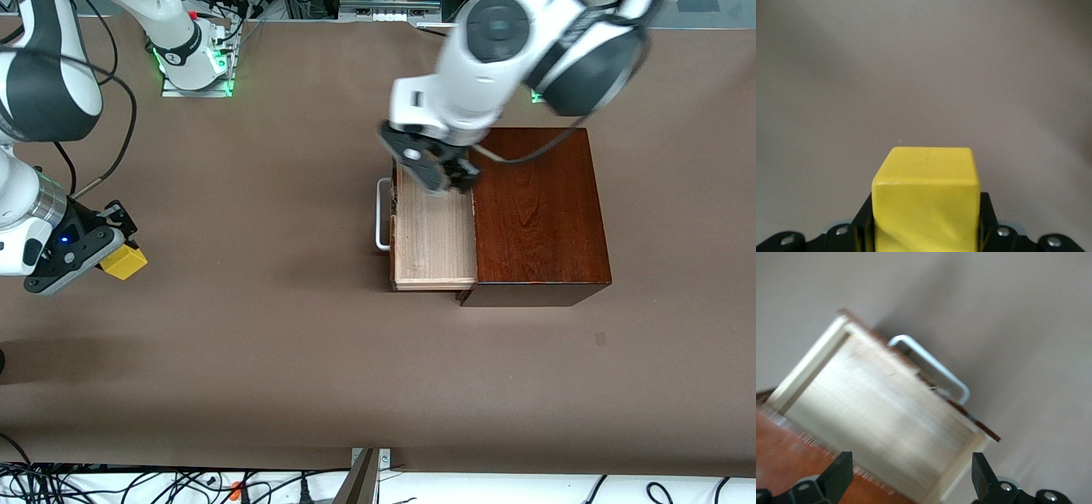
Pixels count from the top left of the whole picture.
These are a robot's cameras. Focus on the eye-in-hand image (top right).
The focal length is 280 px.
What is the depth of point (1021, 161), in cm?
47.7
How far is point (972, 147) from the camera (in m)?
0.48
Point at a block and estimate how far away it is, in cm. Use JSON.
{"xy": [926, 209], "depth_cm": 12.7}
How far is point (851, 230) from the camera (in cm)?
11.7
